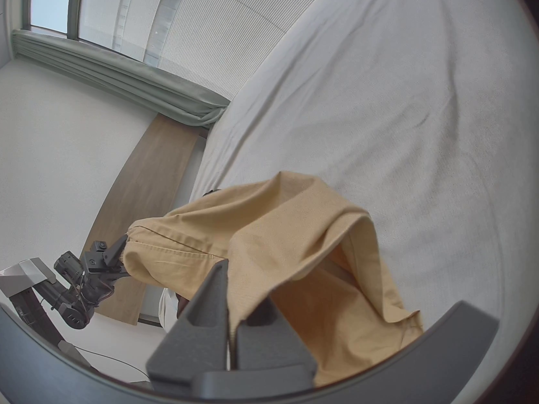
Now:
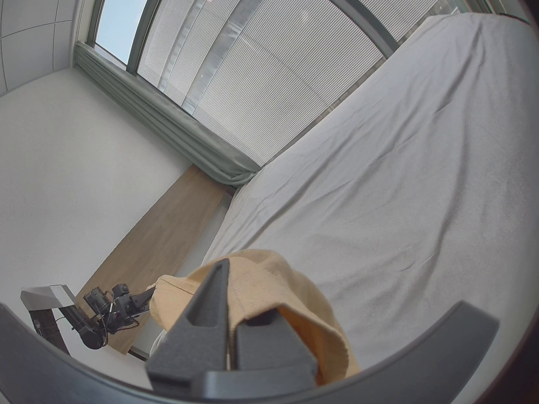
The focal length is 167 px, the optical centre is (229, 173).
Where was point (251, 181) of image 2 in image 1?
[222, 116]
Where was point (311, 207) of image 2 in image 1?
[283, 107]
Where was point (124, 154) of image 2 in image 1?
[84, 123]
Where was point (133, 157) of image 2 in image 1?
[93, 123]
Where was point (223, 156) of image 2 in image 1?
[187, 97]
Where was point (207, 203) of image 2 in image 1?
[181, 149]
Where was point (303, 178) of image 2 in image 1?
[271, 87]
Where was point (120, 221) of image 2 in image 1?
[94, 190]
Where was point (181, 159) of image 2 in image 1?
[144, 111]
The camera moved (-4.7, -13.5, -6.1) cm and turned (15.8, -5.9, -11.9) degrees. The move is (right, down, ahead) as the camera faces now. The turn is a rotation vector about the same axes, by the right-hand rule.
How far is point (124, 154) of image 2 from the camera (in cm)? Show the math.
Same point in image 1: (84, 123)
Lens distortion: too large to triangulate
Estimated depth ~ 124.9 cm
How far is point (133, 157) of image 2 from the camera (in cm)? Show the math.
Same point in image 1: (93, 123)
Lens distortion: too large to triangulate
Estimated depth ~ 127.7 cm
